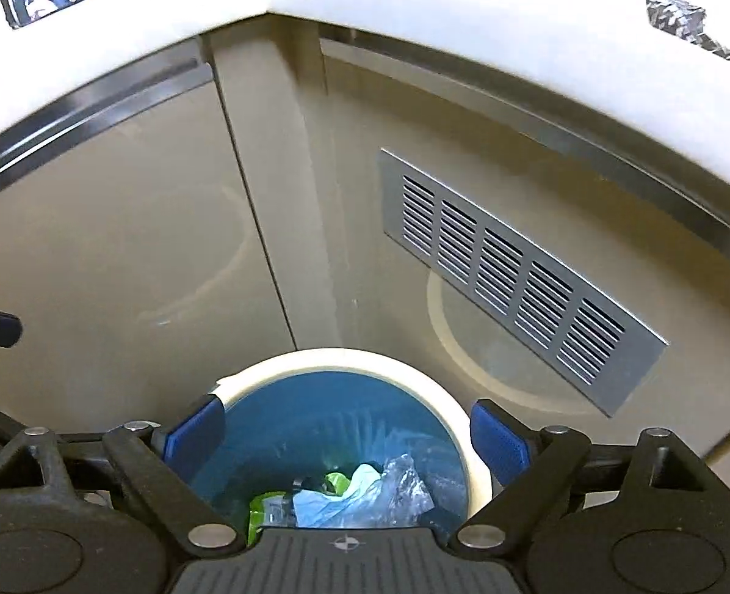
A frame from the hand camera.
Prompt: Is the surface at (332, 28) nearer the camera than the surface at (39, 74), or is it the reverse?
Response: surface at (39, 74)

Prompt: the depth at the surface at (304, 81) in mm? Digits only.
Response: 352

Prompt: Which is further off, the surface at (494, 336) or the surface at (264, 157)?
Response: surface at (264, 157)

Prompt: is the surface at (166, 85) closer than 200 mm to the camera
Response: no

